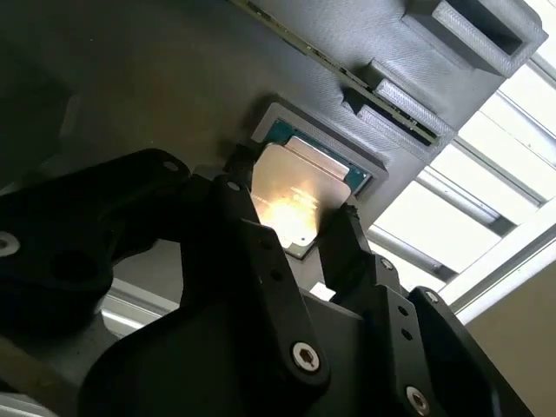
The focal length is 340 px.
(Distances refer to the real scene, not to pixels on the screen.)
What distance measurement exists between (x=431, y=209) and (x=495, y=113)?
5.2 centimetres

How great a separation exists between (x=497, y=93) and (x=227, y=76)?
113 mm

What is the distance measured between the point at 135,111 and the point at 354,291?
0.112 meters

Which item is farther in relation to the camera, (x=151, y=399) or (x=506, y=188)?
(x=506, y=188)

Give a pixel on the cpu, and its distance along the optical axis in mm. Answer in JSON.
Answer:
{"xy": [299, 195], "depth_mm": 146}

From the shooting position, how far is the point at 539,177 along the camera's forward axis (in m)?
0.165

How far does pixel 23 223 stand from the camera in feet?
0.213

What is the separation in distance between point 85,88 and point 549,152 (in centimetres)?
20.6

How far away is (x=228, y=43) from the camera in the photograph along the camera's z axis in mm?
129

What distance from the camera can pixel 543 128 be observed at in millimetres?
152

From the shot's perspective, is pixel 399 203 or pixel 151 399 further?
pixel 399 203

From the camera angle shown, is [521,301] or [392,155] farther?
[521,301]

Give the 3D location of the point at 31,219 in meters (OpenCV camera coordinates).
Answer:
(-0.048, 0.002, 0.067)

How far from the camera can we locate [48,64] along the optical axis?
13.2cm

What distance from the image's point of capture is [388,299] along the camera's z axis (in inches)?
3.73

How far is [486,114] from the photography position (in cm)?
14.9

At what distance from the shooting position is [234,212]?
10.0 centimetres

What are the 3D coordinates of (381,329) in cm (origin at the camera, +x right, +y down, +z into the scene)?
(2.6, 3.0, 8.5)
